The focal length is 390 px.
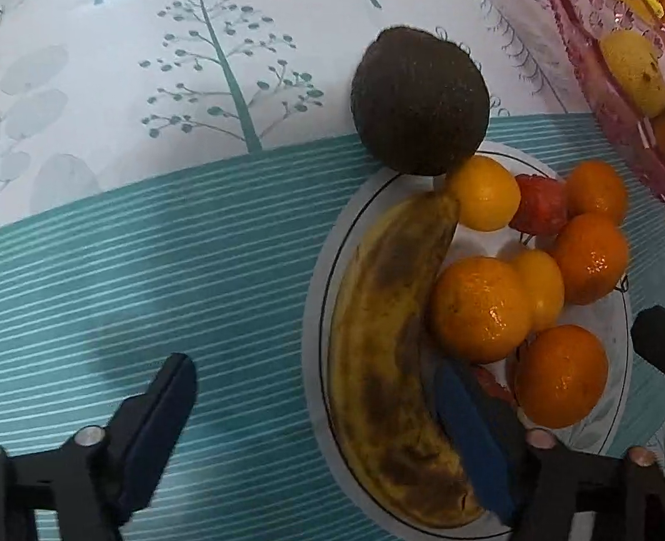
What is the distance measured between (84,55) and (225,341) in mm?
166

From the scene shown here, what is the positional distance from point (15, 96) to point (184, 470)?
20.0 centimetres

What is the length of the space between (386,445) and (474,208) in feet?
0.32

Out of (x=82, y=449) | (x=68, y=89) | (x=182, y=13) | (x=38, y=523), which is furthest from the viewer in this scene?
(x=182, y=13)

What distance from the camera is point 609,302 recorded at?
0.606 feet

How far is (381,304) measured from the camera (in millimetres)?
121

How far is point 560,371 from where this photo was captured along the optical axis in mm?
129

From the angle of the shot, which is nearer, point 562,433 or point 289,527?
point 289,527

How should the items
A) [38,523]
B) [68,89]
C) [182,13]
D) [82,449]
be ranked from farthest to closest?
1. [182,13]
2. [68,89]
3. [38,523]
4. [82,449]

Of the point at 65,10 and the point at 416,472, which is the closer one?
the point at 416,472

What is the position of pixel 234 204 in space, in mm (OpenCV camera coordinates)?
(-39, -26, 149)

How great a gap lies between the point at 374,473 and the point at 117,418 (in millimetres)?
82

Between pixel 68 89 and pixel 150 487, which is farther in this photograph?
pixel 68 89

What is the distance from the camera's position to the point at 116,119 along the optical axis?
14.4 centimetres

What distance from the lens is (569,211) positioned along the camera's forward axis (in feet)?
0.51

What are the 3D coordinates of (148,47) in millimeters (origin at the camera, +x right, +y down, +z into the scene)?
(-92, -114, 155)

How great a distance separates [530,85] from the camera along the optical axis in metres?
0.21

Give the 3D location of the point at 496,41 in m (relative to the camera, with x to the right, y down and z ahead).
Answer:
(0.114, -0.154, 0.211)

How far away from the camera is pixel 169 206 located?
0.467 feet

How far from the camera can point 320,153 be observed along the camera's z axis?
0.530 feet

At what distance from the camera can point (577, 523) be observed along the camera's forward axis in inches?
6.00

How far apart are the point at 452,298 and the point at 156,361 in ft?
0.36

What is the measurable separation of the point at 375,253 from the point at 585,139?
0.648 ft
